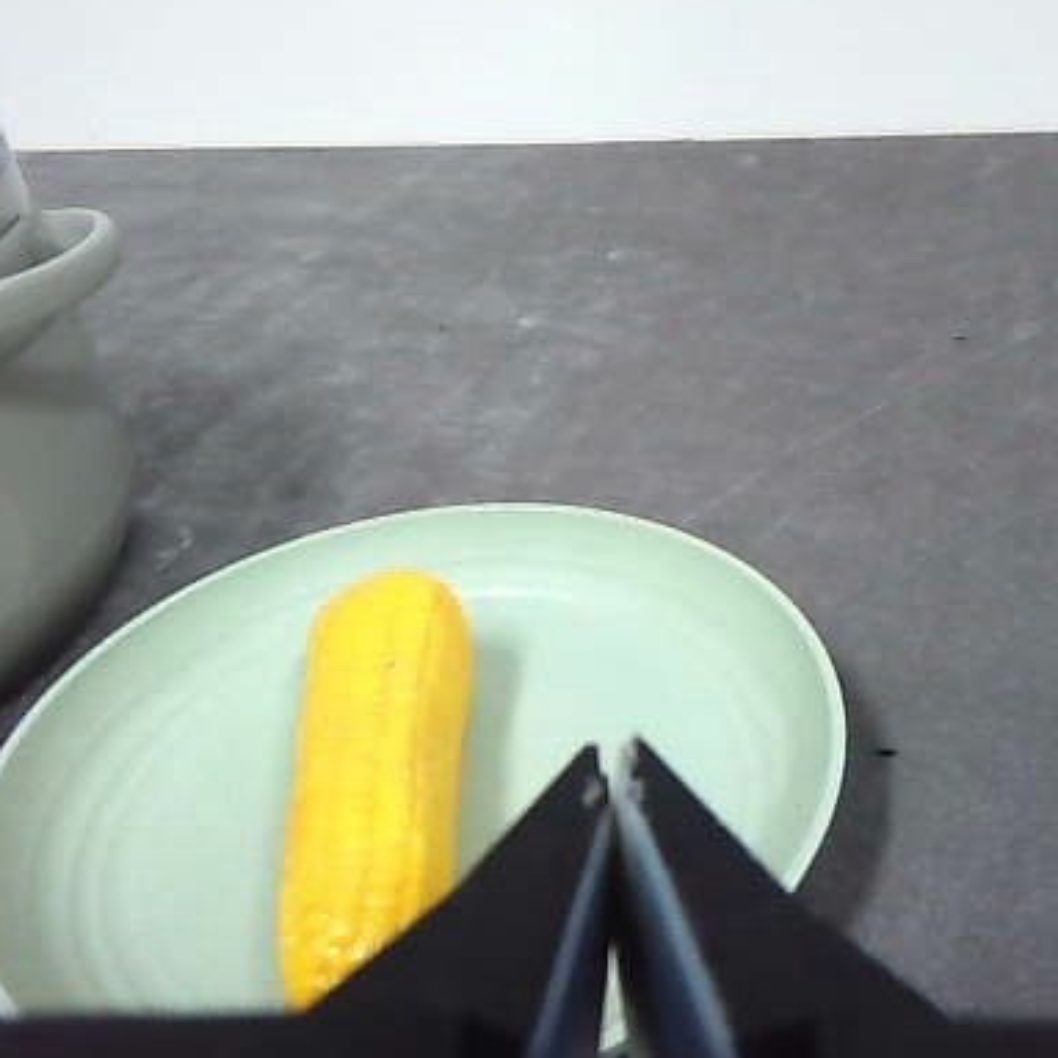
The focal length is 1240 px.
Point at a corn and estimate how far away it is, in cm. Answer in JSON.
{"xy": [388, 656], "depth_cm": 29.8}
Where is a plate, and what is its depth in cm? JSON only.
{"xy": [117, 857], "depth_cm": 29.7}
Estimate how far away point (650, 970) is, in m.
0.102
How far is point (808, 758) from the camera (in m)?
0.286
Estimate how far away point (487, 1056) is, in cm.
6.6
